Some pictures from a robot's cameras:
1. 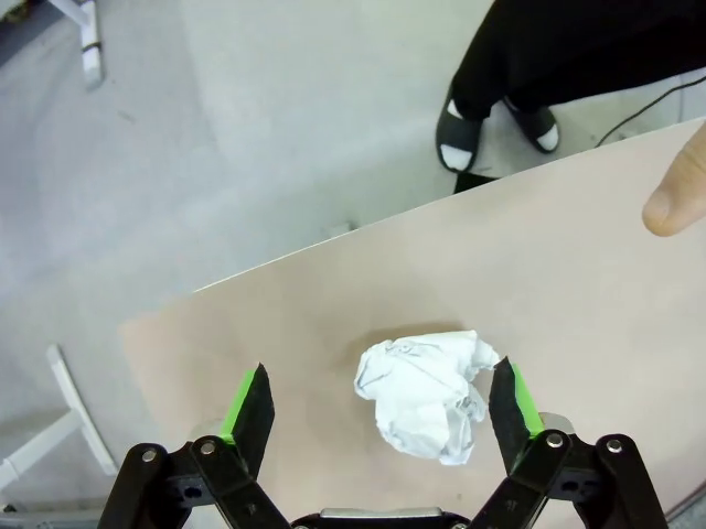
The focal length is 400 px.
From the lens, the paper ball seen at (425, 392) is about 14.1 cm away.
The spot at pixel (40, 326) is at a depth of 104.6 cm.
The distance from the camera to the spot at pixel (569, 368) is 17.4 cm.
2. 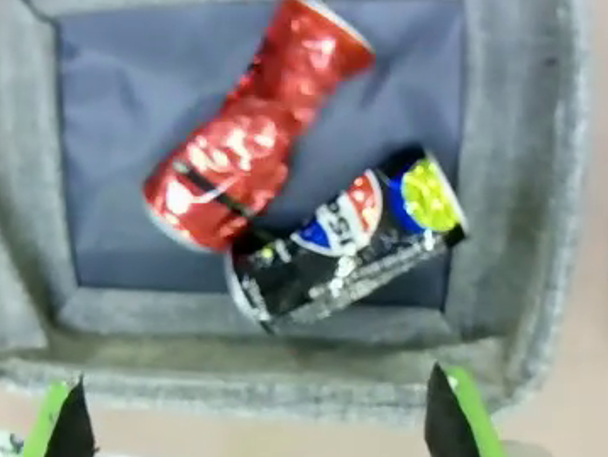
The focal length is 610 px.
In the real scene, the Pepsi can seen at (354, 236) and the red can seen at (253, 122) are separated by 6.7 cm, point to point.
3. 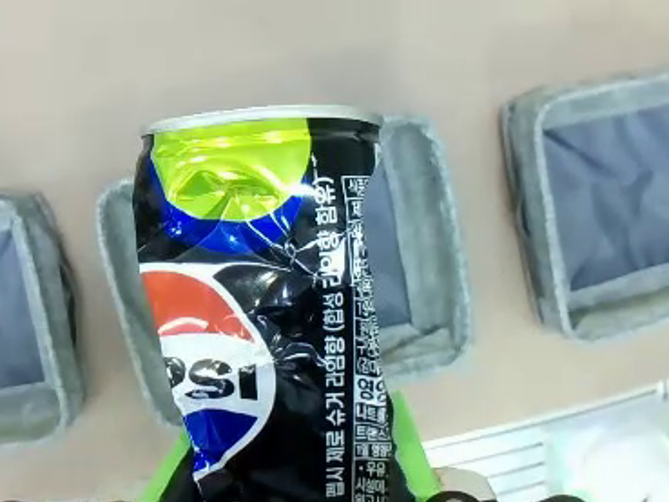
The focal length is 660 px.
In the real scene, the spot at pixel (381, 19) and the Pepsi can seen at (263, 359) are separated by 51.9 cm, point to point.
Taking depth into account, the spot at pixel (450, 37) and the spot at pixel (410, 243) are 19.6 cm apart.
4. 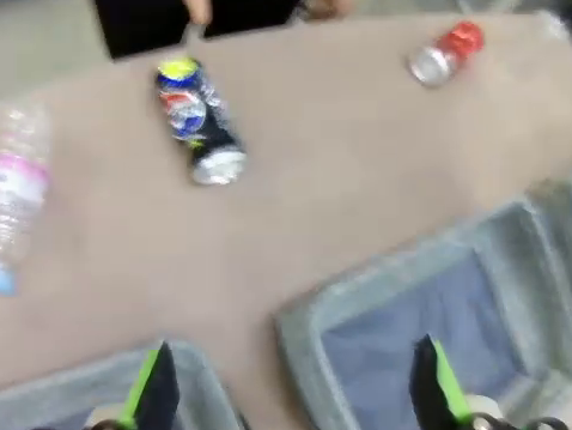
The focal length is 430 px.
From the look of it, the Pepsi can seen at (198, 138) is 36.2 cm from the camera.
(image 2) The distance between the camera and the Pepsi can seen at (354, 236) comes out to 27.5 cm.
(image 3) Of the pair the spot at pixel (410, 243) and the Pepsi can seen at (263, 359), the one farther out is the spot at pixel (410, 243).
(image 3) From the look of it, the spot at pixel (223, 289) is 11.5 cm from the camera.
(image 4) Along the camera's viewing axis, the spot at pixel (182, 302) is 36.1 cm out.
